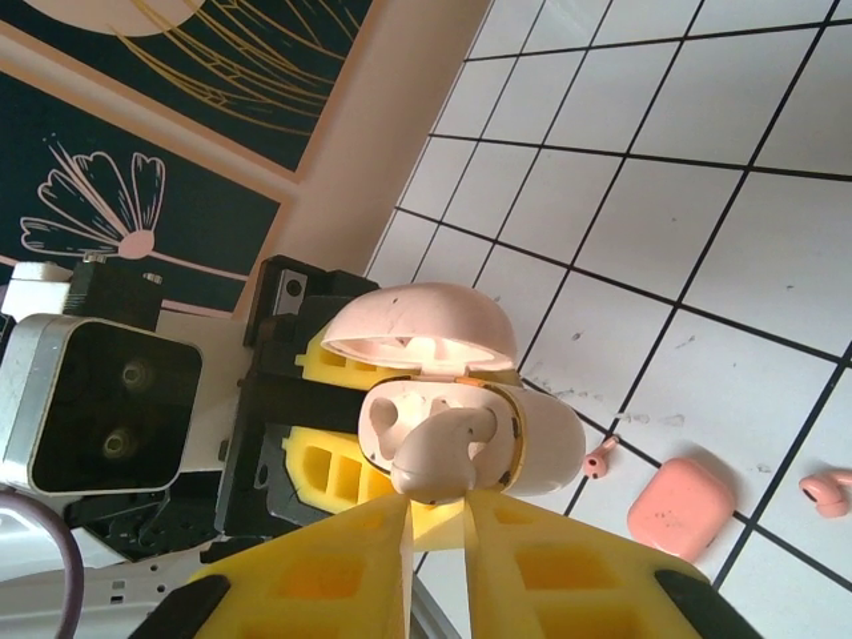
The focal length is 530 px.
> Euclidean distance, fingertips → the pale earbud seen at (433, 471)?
The fingertips are 0.009 m from the pale earbud seen at (433, 471).
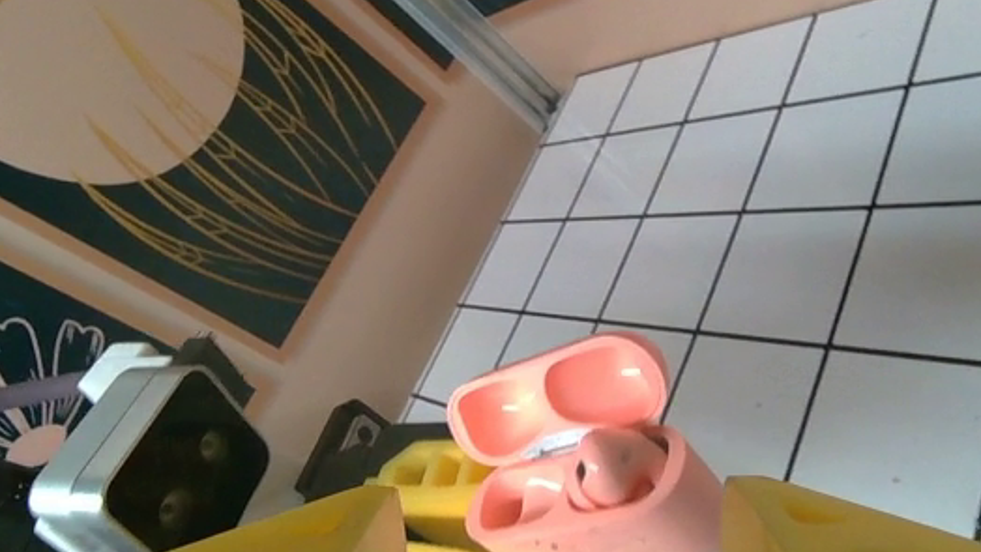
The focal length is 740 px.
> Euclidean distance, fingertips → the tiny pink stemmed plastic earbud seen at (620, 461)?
The fingertips are 0.054 m from the tiny pink stemmed plastic earbud seen at (620, 461).
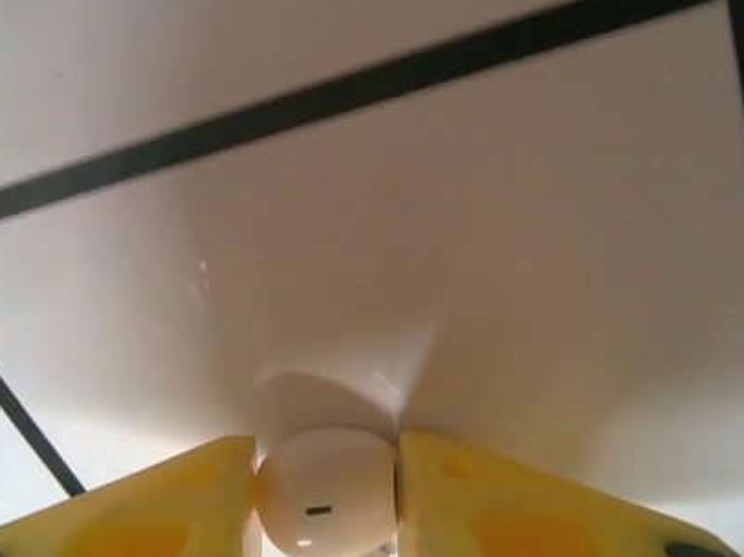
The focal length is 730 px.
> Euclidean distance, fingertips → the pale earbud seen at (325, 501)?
The fingertips are 0.005 m from the pale earbud seen at (325, 501).
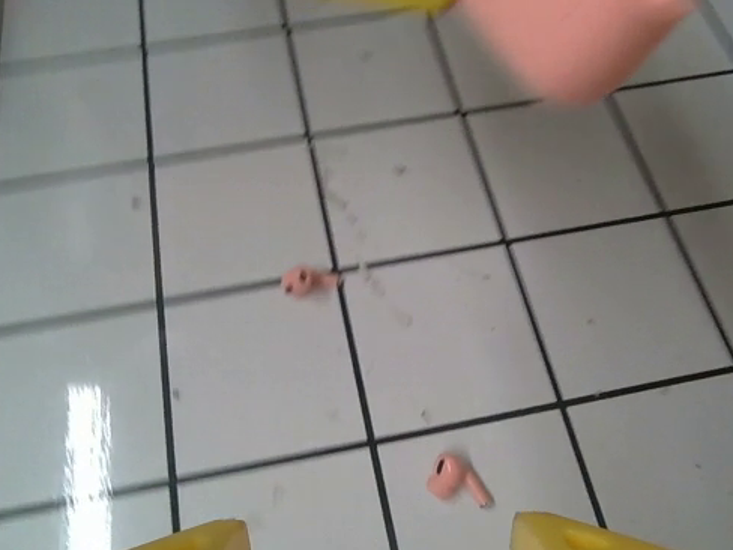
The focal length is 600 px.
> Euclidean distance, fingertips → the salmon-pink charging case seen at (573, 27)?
The fingertips are 0.100 m from the salmon-pink charging case seen at (573, 27).
